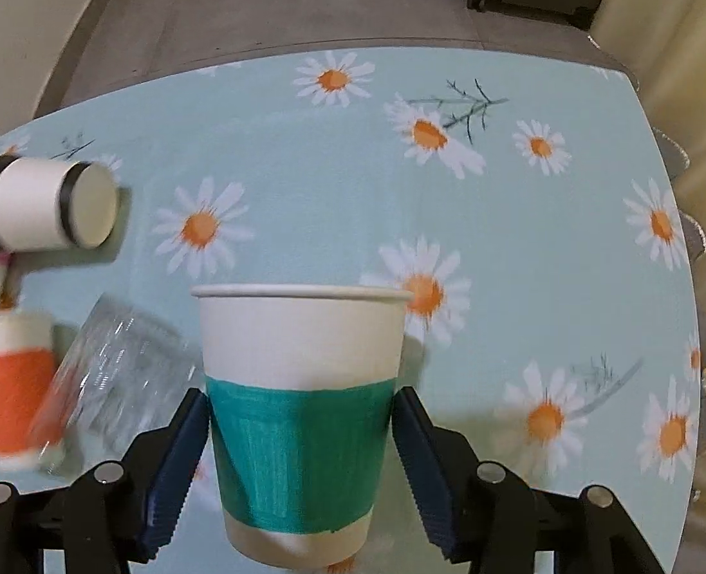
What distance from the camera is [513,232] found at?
0.706ft

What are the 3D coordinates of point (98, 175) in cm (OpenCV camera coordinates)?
(-15.5, -7.1, 20.0)

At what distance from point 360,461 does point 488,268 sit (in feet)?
0.458

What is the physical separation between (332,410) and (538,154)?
0.213 metres

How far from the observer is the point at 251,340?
0.325 ft

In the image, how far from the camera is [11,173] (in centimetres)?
17.4

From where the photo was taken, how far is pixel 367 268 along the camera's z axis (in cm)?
21.5

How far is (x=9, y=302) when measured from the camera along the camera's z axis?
0.224 meters

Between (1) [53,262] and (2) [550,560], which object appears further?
(1) [53,262]

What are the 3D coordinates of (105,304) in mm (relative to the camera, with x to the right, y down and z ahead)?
(-112, 7, 154)

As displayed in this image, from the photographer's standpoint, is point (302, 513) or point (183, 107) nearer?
point (302, 513)

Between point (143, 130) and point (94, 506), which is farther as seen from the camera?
point (143, 130)

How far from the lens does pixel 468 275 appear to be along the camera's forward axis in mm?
211

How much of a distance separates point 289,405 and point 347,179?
160 millimetres

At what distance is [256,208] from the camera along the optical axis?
0.226 m

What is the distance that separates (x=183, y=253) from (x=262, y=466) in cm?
16.1

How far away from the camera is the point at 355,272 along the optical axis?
0.215m

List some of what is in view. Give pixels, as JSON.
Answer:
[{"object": "teal band", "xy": [299, 420]}]
